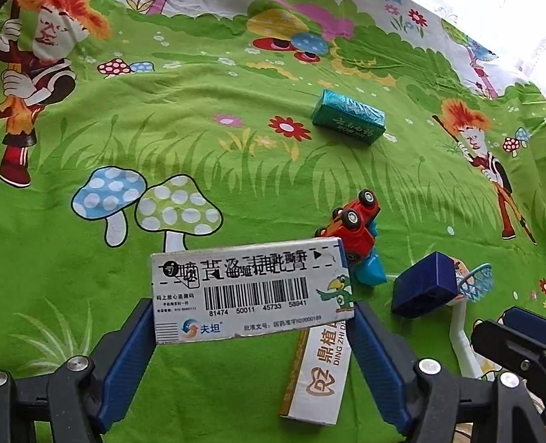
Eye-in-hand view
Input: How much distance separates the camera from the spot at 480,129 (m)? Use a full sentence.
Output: The estimated depth of the spot at 480,129 from the camera is 0.420 meters.
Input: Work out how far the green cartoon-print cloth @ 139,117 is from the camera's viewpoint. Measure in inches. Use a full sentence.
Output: The green cartoon-print cloth @ 139,117 appears at a camera distance of 9.2 inches.
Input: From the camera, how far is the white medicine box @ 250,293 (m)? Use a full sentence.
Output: Looking through the camera, the white medicine box @ 250,293 is about 0.105 meters away.
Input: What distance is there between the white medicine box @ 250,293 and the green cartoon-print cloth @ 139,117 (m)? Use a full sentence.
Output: Measured point to point, the white medicine box @ 250,293 and the green cartoon-print cloth @ 139,117 are 0.204 meters apart.
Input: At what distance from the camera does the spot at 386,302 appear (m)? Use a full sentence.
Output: From the viewpoint of this photo, the spot at 386,302 is 0.210 meters away.
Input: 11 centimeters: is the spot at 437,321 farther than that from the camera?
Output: yes
